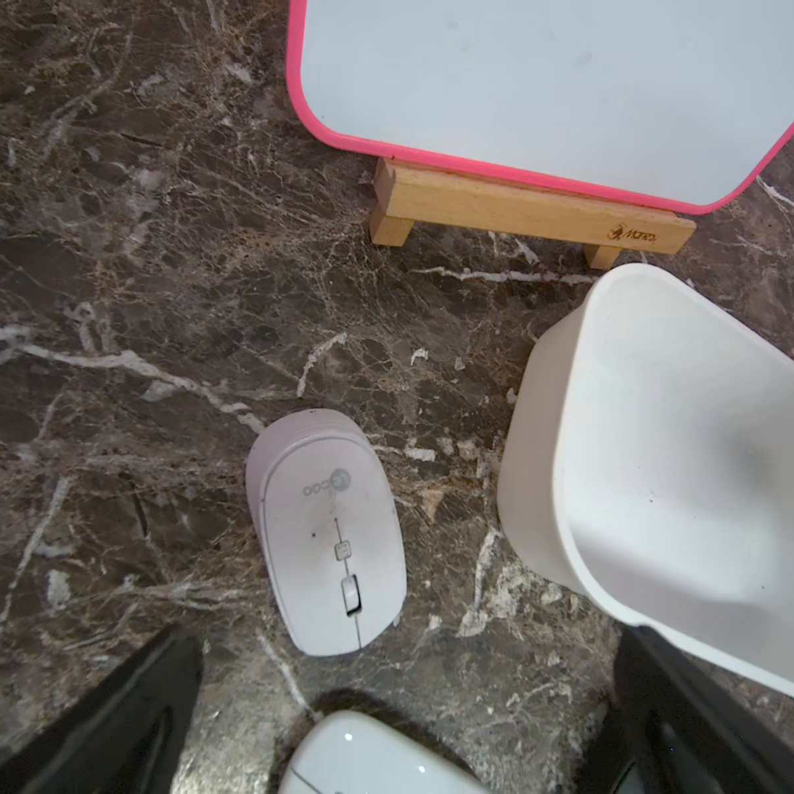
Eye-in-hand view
### Does the white mouse seen at column 323, row 505 fit in 20 mm of space side to side?
[a] No
[b] Yes
[a]

### Tell me the distance from the viewpoint to the white mouse seen at column 323, row 505.
[a] 290 mm
[b] 111 mm
[c] 469 mm
[d] 179 mm
[d]

### Estimate depth: the wooden stand seen at column 424, row 194.
[a] 36 mm
[b] 112 mm
[c] 63 mm
[d] 199 mm
[d]

